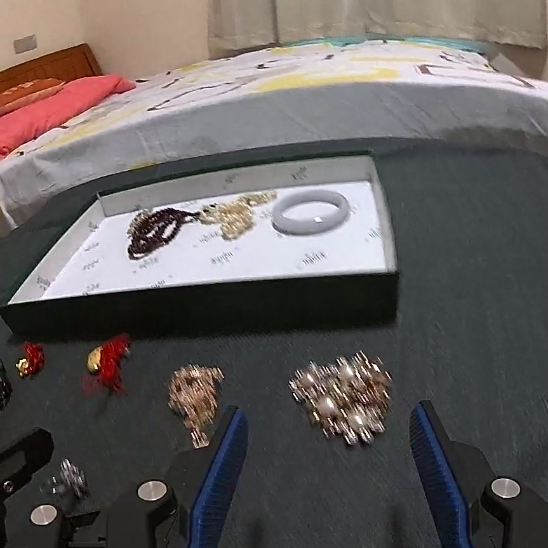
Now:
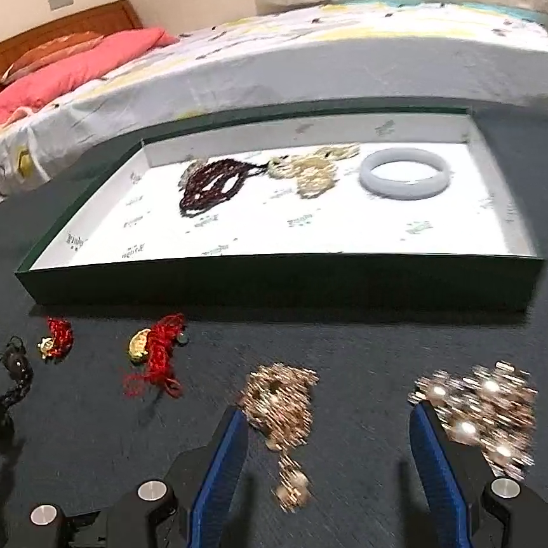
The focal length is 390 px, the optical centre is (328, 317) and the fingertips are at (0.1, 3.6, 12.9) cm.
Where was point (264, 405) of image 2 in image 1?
[183, 395]
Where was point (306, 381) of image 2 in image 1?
[214, 376]
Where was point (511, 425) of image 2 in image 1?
[366, 400]
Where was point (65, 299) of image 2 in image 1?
[37, 328]
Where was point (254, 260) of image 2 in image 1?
[184, 290]
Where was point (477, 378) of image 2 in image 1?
[338, 366]
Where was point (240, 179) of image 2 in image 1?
[177, 226]
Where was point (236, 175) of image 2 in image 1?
[174, 223]
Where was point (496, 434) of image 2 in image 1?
[353, 407]
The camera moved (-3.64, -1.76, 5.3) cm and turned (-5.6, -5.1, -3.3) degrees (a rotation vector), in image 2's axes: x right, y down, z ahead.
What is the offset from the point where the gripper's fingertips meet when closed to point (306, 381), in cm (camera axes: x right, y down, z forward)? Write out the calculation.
Same point in image 1: (214, 376)
Lens distortion: too large to triangulate
Depth ≈ 16.5 cm
Right of the camera = (x - centre x) · depth / focal length = (306 - 328) · 16.5 / 390 = -0.9 cm
Down from the camera = (y - centre y) · depth / focal length = (381 - 317) · 16.5 / 390 = 2.7 cm
From the fingertips = (right, down, depth) - fingertips = (-0.9, 2.7, 16.5) - (0.1, 3.6, 12.9) = (-1.0, -0.9, 3.6) cm
If I closed now, would that point be between the fingertips? no
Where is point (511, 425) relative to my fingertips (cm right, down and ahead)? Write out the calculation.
Same point in image 1: (366, 400)
Lens distortion: too large to triangulate
Depth ≈ 13.4 cm
Right of the camera ≈ 7.0 cm
Down from the camera ≈ 4.1 cm
From the fingertips = (right, down, depth) - fingertips = (7.0, 4.1, 13.4) - (0.1, 3.6, 12.9) = (6.9, 0.5, 0.5) cm
If I closed now, would that point be between the fingertips? no
